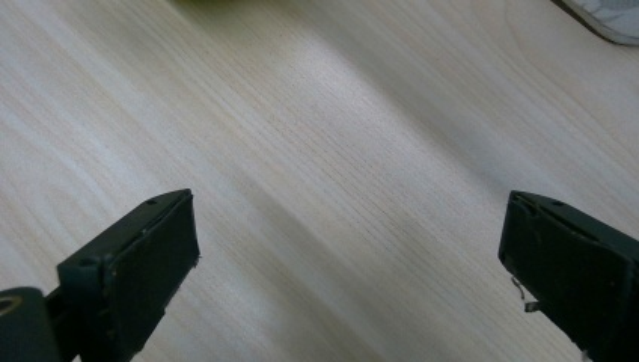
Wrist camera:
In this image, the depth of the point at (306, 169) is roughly 13.0 centimetres.
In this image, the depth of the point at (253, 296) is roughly 12.3 centimetres.
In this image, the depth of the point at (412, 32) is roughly 13.7 centimetres.
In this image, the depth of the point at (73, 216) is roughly 12.8 centimetres.
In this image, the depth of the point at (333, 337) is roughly 12.1 centimetres.
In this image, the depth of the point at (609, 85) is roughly 13.3 centimetres.
